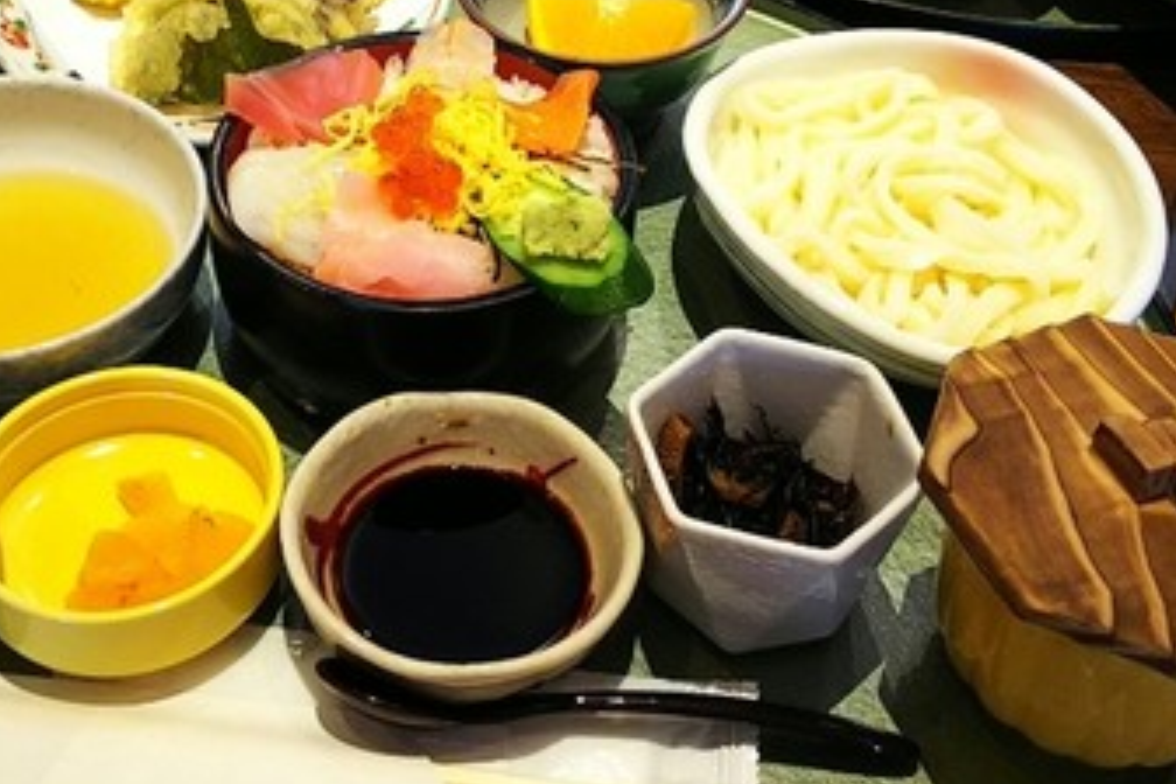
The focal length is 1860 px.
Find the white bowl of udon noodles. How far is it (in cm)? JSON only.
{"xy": [922, 194], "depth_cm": 59.7}
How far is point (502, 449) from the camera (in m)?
0.520
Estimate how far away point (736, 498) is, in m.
0.505
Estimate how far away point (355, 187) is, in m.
0.544
